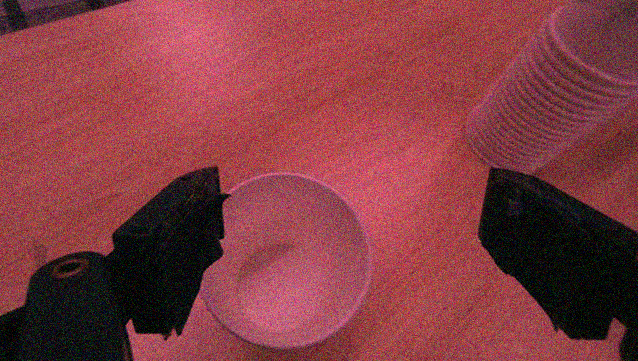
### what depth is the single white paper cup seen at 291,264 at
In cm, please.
20.7

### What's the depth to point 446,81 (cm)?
31.1

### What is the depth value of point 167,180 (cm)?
22.6

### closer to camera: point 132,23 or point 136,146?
point 136,146

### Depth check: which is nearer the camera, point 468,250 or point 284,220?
point 284,220

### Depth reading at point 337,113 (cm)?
27.5

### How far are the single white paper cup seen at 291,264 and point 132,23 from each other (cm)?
26.8

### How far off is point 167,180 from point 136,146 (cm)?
3.9

